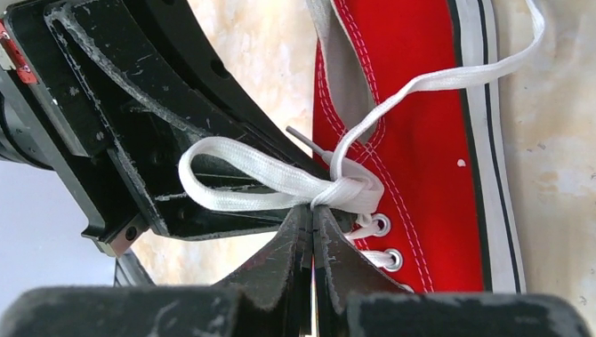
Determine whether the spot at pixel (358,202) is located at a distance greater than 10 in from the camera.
no
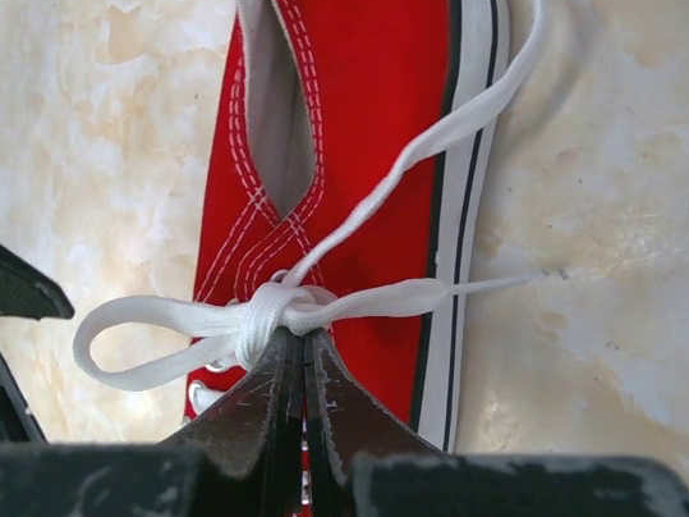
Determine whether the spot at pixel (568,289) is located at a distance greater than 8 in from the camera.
no
